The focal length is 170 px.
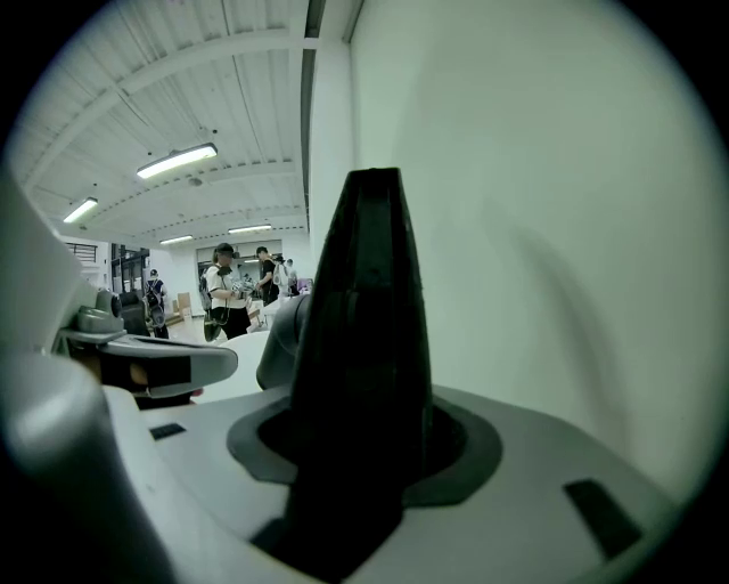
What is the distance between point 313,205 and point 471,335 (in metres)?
0.581

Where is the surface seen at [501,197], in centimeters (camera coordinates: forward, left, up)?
(13.2, -13.7, 9.6)

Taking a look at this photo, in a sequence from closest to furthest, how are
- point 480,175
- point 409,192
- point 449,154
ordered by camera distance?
point 480,175 < point 449,154 < point 409,192

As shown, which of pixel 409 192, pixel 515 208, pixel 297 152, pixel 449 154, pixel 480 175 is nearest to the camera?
pixel 515 208

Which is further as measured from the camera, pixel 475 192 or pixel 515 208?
pixel 475 192

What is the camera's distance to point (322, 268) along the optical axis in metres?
0.098

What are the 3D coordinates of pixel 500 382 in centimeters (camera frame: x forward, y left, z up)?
(14.8, -15.0, -9.9)

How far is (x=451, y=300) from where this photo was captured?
22.4 cm

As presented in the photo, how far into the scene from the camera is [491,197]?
143 mm

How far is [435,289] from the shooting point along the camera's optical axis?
0.836ft

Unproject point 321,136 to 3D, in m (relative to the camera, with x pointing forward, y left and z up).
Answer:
(0.512, 0.166, 0.604)

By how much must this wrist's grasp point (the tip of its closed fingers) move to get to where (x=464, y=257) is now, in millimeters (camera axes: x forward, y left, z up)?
(88, -131, 98)

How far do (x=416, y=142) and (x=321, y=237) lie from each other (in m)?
0.397

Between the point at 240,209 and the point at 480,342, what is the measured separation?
5.056 meters

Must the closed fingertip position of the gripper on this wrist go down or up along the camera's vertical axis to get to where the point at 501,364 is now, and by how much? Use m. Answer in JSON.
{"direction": "down", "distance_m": 0.024}

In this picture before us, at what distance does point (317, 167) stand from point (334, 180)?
0.083 metres

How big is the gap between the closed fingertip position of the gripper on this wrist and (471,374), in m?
0.176

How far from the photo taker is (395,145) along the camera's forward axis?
304 millimetres

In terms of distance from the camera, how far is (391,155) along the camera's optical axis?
0.331 meters

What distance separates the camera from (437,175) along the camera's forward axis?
0.212 metres

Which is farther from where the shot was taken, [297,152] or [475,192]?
[297,152]

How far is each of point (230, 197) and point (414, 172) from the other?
168.85 inches

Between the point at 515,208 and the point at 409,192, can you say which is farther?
the point at 409,192

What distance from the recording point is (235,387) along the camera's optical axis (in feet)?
2.616

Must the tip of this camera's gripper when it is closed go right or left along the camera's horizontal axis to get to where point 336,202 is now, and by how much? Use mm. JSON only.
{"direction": "left", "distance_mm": 92}

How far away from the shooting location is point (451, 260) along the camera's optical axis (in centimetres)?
21.7

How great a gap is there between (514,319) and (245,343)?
1.333 m
